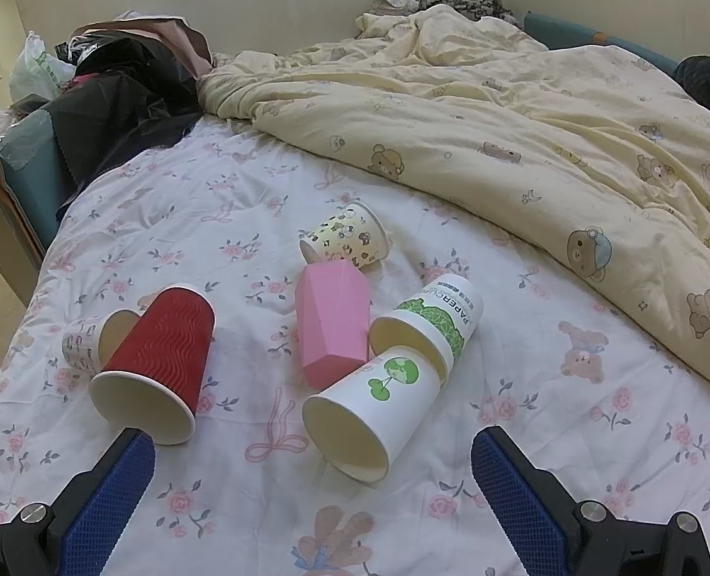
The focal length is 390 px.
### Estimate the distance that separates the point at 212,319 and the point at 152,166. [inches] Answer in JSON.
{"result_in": 18.5}

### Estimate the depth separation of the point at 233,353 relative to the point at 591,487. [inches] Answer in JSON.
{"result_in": 4.8}

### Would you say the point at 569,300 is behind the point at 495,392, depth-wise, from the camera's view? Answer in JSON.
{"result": true}

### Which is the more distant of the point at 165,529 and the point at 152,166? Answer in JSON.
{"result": "point at 152,166"}

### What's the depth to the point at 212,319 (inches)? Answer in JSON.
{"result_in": 13.1}

